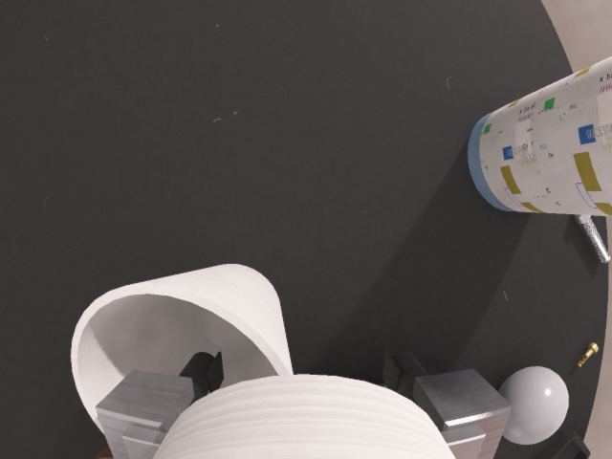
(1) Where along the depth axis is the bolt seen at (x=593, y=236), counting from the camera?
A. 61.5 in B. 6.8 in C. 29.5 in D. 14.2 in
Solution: B
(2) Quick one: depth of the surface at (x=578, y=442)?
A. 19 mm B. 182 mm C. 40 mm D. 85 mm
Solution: B
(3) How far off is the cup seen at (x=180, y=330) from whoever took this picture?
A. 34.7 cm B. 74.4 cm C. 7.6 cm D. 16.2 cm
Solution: D
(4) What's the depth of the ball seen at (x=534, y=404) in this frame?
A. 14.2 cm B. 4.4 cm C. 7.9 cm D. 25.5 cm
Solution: A
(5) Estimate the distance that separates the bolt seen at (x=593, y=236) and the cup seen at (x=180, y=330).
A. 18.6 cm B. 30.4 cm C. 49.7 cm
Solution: B
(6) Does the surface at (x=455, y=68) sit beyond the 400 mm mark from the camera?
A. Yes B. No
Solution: B
